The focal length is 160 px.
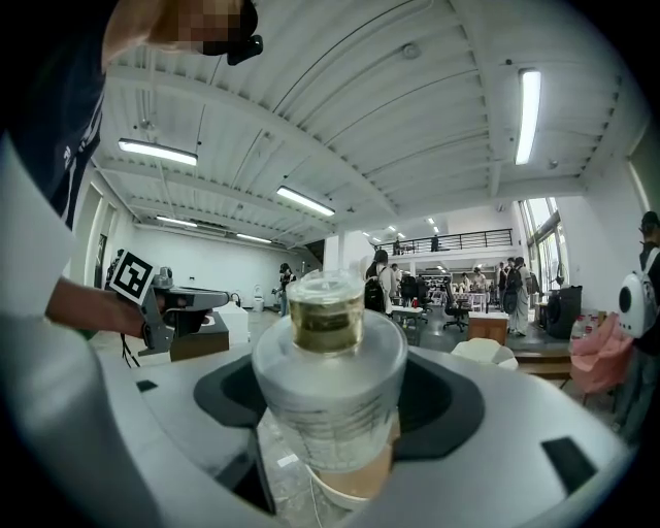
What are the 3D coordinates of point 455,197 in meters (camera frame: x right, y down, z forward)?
(2.307, -1.283, 2.344)

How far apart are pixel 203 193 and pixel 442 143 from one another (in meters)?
4.39

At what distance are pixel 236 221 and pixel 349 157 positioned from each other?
3.88m

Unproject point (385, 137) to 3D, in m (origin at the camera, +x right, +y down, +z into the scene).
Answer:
(0.633, -1.550, 1.516)

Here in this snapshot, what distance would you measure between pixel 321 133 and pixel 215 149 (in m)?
1.54

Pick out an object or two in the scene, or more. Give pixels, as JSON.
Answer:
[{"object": "bottle", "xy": [329, 382]}]

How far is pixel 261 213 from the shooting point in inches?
151.45

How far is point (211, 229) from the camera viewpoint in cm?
443.7

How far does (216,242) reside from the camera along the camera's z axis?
4791 mm

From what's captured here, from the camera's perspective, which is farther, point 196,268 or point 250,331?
point 196,268

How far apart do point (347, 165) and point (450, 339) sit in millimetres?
3388

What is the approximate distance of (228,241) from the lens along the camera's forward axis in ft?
16.46

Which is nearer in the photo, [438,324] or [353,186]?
[353,186]

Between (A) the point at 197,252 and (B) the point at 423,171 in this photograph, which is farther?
(A) the point at 197,252

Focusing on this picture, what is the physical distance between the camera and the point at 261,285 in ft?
19.09

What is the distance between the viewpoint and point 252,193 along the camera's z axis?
2.86 m

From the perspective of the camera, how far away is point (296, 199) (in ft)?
8.29

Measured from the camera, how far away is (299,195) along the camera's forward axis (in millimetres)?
2435
